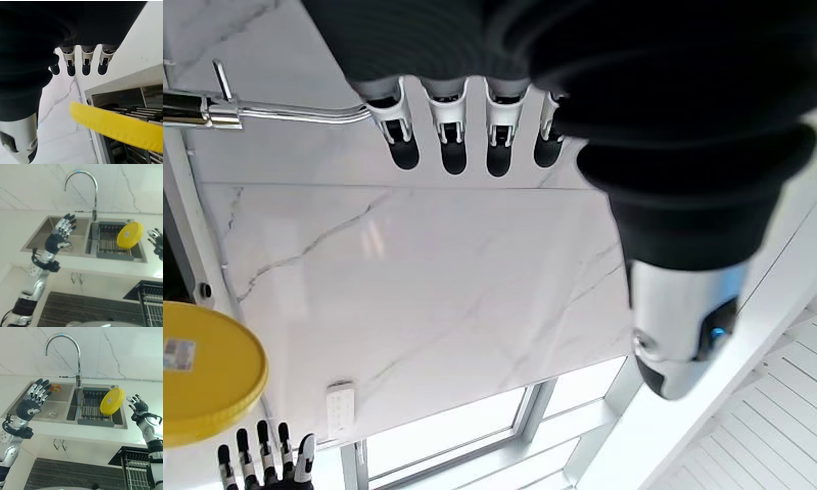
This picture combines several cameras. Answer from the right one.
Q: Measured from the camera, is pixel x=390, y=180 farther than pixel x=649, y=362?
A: yep
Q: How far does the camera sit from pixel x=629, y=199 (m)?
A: Relative to the camera, pixel x=629, y=199 sits at a depth of 0.062m.
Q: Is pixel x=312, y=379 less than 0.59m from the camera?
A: nope
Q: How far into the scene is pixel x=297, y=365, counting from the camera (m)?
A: Pixel x=297, y=365 appears at a camera distance of 0.725m.
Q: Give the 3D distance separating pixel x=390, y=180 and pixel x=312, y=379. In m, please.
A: The vector from pixel x=390, y=180 to pixel x=312, y=379 has a length of 0.522m.
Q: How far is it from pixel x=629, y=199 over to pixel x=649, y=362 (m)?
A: Pixel x=649, y=362 lies at a distance from pixel x=629, y=199 of about 0.053m.
